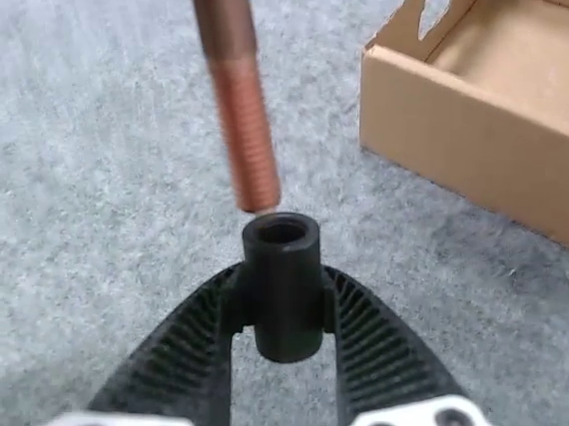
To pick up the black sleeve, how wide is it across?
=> Approx. 2.4 cm
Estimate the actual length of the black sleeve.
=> Approx. 4.1 cm
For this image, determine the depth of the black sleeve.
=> Approx. 11.4 cm
